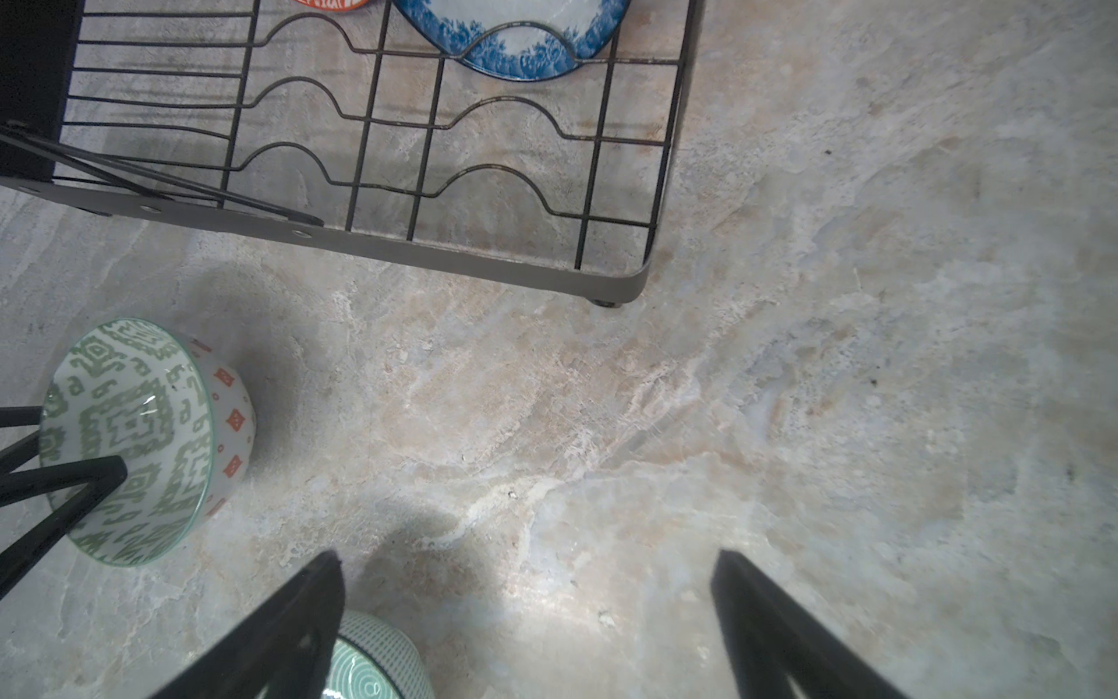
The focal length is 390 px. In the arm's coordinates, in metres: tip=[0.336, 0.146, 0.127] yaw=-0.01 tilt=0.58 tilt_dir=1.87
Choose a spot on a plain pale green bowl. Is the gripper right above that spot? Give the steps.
Plain pale green bowl: pixel (368, 665)
Where the gripper would land: (580, 471)
Gap right in the picture: about -0.083 m
Gap up in the picture: about -0.067 m
Picture right, in the arm's axes = (cos(yaw), sin(yaw)) = (cos(-0.01), sin(-0.01)) = (1.000, -0.010)
Picture up, in the arm's axes = (-sin(yaw), cos(yaw)) = (0.010, 1.000)
Move = gap right * picture right + gap up * picture up = -0.083 * (1.000, -0.010) + (-0.067) * (0.010, 1.000) = (-0.084, -0.066) m
New position = tip + move = (0.336, 0.146) + (-0.084, -0.066) = (0.252, 0.080) m
Length of the move = sqrt((-0.084)^2 + (-0.066)^2) = 0.107 m
Lined up (within 0.02 m)? 0.107 >= 0.02, so no
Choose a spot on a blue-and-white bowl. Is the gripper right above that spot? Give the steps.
Blue-and-white bowl: pixel (513, 53)
Where the gripper would land: (580, 471)
Gap right in the picture: about -0.033 m
Gap up in the picture: about 0.209 m
Picture right, in the arm's axes = (cos(yaw), sin(yaw)) = (cos(-0.01), sin(-0.01)) = (1.000, -0.010)
Picture up, in the arm's axes = (-sin(yaw), cos(yaw)) = (0.010, 1.000)
Move = gap right * picture right + gap up * picture up = -0.033 * (1.000, -0.010) + 0.209 * (0.010, 1.000) = (-0.031, 0.209) m
New position = tip + move = (0.336, 0.146) + (-0.031, 0.209) = (0.305, 0.355) m
Length of the move = sqrt((-0.031)^2 + 0.209^2) = 0.211 m
Lined up (within 0.02 m)? 0.211 >= 0.02, so no
